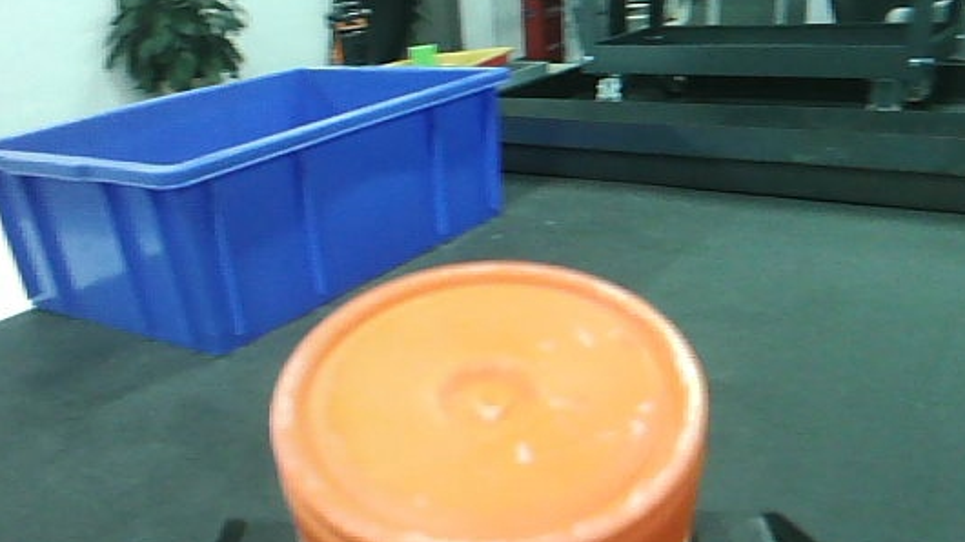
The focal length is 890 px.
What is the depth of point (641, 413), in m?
0.095
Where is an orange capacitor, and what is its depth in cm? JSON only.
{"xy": [487, 526], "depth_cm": 8.3}
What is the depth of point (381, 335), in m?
0.107
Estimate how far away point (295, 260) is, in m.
0.851
